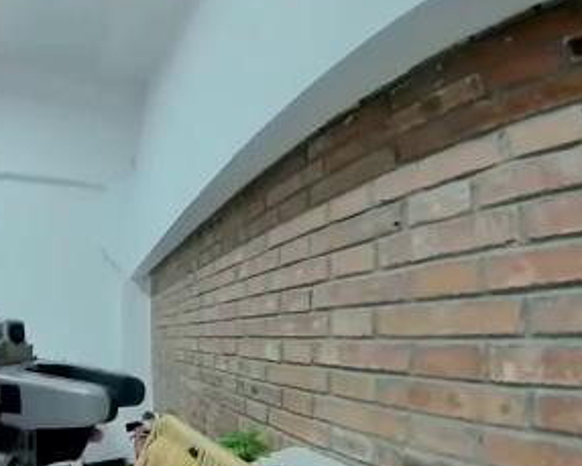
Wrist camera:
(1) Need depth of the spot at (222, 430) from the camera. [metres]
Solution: 0.871 m.
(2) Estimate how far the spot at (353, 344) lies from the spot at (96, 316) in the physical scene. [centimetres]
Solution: Straight line: 191.9 cm.
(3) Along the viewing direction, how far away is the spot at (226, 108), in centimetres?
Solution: Depth: 83.4 cm.
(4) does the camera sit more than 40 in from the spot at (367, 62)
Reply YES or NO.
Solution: NO
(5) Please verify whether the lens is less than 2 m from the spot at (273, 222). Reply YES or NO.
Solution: YES
